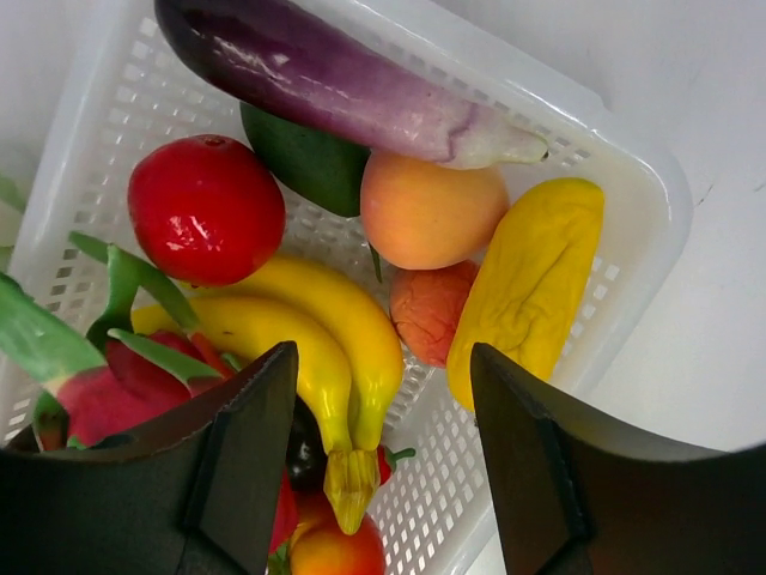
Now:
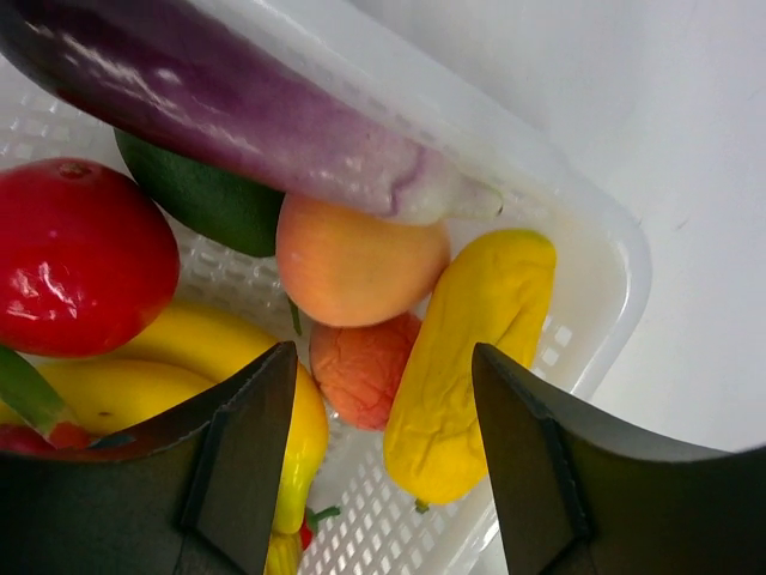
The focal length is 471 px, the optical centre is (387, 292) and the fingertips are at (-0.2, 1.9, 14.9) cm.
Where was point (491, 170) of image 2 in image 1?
[537, 121]
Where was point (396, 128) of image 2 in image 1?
[454, 90]
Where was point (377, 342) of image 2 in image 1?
[445, 284]
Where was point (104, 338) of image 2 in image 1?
[229, 271]
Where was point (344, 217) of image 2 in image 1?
[413, 168]
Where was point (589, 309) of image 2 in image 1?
[633, 245]
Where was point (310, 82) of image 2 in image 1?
[384, 57]
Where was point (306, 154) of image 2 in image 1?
[380, 111]
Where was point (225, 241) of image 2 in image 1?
[320, 200]
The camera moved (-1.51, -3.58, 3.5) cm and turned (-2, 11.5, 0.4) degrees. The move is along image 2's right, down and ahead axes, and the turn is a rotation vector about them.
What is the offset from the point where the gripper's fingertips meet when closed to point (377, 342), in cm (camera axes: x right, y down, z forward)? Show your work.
Same point in image 1: (445, 284)
Lens distortion: small
Without the rotation = (445, 284) rotated by (2, -11.5, -0.4) degrees = (350, 267)
Disparity in y = 267 - 342 = -75 px
Pixels from centre = 267 - 292 = -25 px
Depth = (focal length * move down - pixels from centre * move ahead) / disparity = (471 * (-3.58) - (-25) * 3.5) / (-75) = (-1686.18 - (-87.5)) / (-75) = -1598.68 / (-75) = 21.3 cm
Right of the camera = (x - centre x) * depth / focal length = (377 - 387) * 21.3 / 471 = -0.5 cm
Down from the camera = (y - centre y) * depth / focal length = (342 - 292) * 21.3 / 471 = 2.3 cm
From the fingertips = (right, down, depth) - fingertips = (-0.5, 2.3, 21.3) - (-0.2, 1.9, 14.9) = (-0.3, 0.4, 6.4) cm
Between the fingers? no
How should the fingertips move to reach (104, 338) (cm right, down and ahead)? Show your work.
Same point in image 1: (229, 271)
Lens distortion: small
Without the rotation = (229, 271) rotated by (2, -11.5, -0.4) degrees = (114, 253)
Disparity in y = 253 - 338 = -85 px
Pixels from centre = 253 - 292 = -39 px
Depth = (focal length * move down - pixels from centre * move ahead) / disparity = (471 * (-3.58) - (-39) * 3.5) / (-85) = (-1686.18 - (-136.5)) / (-85) = -1549.68 / (-85) = 18.2 cm
Right of the camera: about -11.1 cm
Down from the camera: about 1.8 cm
From the fingertips = (right, down, depth) - fingertips = (-11.1, 1.8, 18.2) - (-0.2, 1.9, 14.9) = (-10.9, -0.1, 3.3) cm
Between the fingers? no
